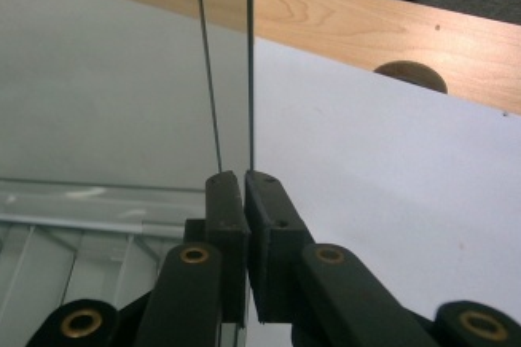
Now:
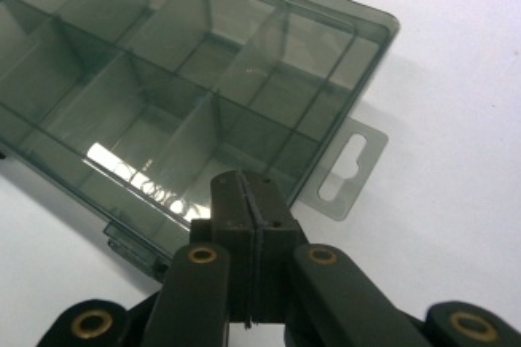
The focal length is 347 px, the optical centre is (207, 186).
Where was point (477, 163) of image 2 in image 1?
out of view
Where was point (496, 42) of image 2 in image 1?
[439, 229]
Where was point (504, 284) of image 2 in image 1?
out of view
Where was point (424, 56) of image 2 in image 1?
[365, 255]
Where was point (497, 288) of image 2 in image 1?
out of view
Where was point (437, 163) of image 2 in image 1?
out of view
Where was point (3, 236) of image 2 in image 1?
out of view
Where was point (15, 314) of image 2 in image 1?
out of view
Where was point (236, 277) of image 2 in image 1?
on the gripper
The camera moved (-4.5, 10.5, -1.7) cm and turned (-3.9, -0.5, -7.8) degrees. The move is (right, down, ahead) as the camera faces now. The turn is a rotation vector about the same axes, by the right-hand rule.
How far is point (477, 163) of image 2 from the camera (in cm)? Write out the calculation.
Same point in image 1: out of view, so can't triangulate
Estimated depth ≈ 16.3 cm
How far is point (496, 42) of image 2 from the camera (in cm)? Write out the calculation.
Same point in image 1: (439, 229)
Lens distortion: small
Corrected for the turn = (439, 229) rotated by (3.9, 0.5, 7.8) degrees = (435, 237)
Shift in y = 237 - 42 = 195 px
Pixels from centre = 237 - 186 = 51 px
Depth = (focal length × move down - pixels from centre × move ahead) / shift = (347 × 10.5 - 51 × (-1.7)) / 195 = (3643.5 - (-86.7)) / 195 = 3730.2 / 195 = 19.1 cm
